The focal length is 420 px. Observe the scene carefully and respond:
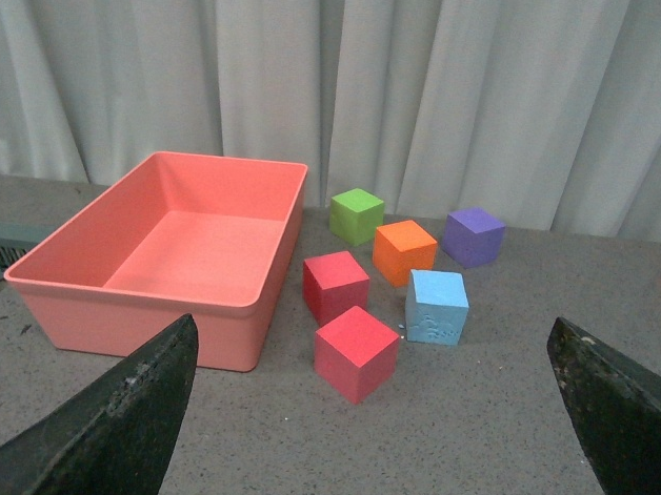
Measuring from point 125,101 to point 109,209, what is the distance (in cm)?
27.8

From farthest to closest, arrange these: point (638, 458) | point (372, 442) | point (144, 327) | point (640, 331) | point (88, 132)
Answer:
point (88, 132)
point (640, 331)
point (144, 327)
point (372, 442)
point (638, 458)

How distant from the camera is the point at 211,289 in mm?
536

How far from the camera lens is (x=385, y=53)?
59.5 cm

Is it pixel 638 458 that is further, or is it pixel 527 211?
pixel 527 211

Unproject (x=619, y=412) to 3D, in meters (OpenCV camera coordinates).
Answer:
(0.054, 0.031, 0.077)

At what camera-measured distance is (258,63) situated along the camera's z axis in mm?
628

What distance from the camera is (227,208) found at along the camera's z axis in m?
0.684

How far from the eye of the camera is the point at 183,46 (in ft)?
2.060

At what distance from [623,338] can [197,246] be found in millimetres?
570

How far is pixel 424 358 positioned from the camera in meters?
0.458

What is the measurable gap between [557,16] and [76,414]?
664 millimetres

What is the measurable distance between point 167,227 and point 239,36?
30.5cm

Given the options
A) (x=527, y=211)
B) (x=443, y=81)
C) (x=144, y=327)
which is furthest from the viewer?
(x=527, y=211)

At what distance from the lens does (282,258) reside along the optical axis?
500mm

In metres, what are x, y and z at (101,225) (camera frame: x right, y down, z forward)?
(-0.282, -0.027, 0.515)

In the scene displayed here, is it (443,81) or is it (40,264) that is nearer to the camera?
(40,264)

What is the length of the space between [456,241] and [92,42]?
647 millimetres

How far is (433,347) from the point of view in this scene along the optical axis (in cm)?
47.3

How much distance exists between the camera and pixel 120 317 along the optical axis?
39.2cm

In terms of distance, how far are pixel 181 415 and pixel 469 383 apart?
0.399 m

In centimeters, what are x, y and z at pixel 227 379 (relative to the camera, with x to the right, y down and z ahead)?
(-10.3, 13.4, 42.1)

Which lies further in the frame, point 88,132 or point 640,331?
point 88,132
